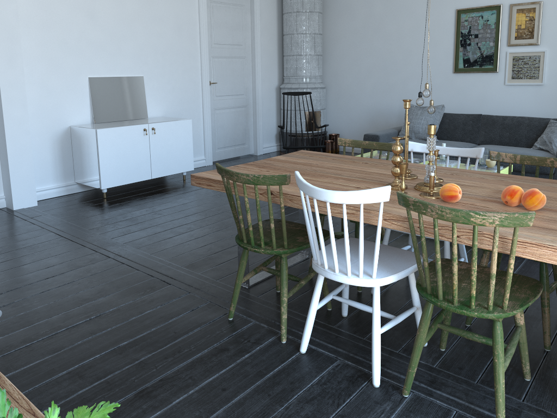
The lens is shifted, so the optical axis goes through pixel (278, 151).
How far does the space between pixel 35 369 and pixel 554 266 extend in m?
2.51

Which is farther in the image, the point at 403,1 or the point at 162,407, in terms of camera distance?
the point at 403,1

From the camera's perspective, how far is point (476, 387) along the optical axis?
6.35ft

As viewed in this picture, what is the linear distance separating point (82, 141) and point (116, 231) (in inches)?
57.8

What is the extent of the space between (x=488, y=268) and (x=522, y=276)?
0.13 meters

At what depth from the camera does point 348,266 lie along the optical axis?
1.94 m

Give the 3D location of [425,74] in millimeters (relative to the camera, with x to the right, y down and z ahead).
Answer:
(2018, -1067, 6593)

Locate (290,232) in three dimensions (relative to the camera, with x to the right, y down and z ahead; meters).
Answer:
(0.06, 0.42, 2.51)

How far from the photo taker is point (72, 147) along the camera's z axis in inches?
202

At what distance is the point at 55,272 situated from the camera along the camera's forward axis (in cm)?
312

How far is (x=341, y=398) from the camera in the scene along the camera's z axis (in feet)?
6.17

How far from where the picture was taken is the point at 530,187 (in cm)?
226

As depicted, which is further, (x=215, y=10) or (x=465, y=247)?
(x=215, y=10)

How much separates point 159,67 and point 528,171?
4.31m

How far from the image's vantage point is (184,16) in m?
6.11

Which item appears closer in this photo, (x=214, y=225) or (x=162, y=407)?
(x=162, y=407)

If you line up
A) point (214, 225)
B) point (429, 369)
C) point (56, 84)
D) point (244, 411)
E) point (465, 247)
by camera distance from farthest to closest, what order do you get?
point (56, 84) > point (214, 225) > point (465, 247) > point (429, 369) > point (244, 411)

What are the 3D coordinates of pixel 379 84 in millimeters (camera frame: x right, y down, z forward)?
(1494, -998, 7056)

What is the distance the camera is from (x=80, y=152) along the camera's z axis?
5.03 meters

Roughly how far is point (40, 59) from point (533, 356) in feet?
15.7

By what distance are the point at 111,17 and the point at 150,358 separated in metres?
4.21

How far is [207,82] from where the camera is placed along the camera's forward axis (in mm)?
6472

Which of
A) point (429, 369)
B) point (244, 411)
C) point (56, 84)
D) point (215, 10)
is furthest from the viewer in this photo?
point (215, 10)
